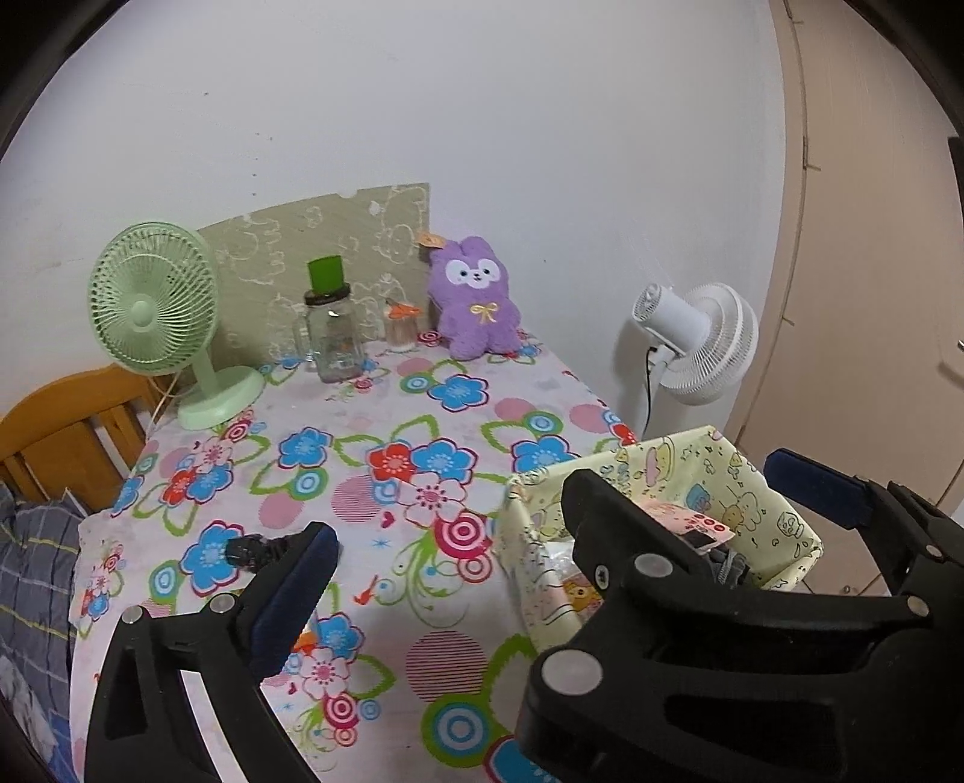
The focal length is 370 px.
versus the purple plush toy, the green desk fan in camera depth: closer
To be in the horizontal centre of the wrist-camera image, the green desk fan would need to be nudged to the right.
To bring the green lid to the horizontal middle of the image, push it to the right.
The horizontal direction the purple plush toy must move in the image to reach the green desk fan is left.
